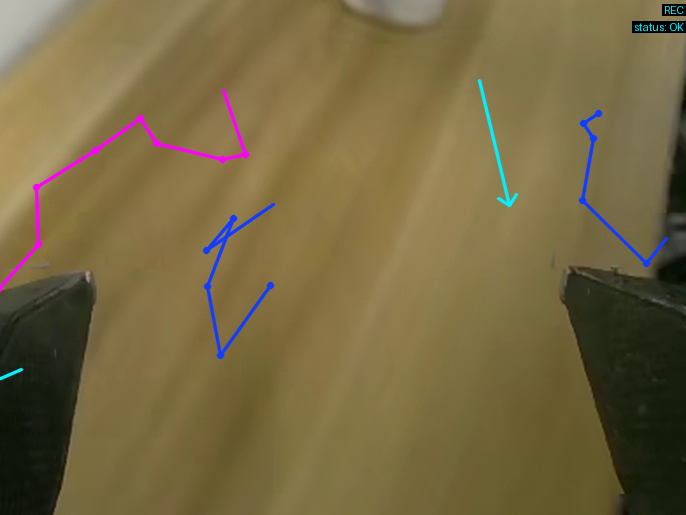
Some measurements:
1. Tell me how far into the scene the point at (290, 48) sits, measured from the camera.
359 mm
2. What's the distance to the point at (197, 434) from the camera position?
236 mm
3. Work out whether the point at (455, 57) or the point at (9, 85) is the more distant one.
the point at (455, 57)
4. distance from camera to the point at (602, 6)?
419 mm
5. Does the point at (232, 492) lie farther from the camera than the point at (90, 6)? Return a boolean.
false
